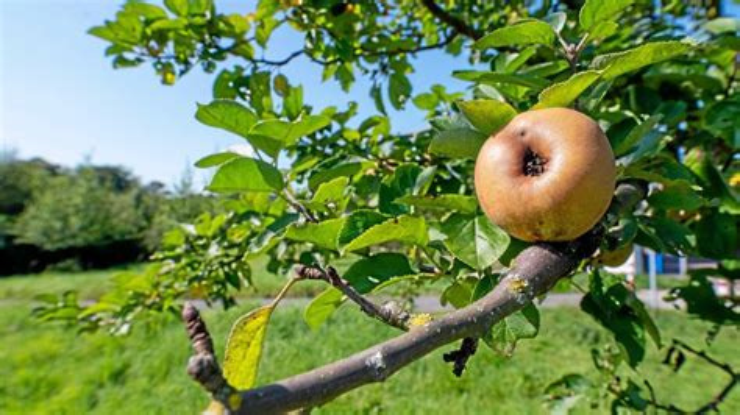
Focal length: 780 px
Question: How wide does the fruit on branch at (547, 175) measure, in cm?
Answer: Around 7.7cm.

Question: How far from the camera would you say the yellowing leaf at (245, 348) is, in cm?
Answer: Around 35.5cm.

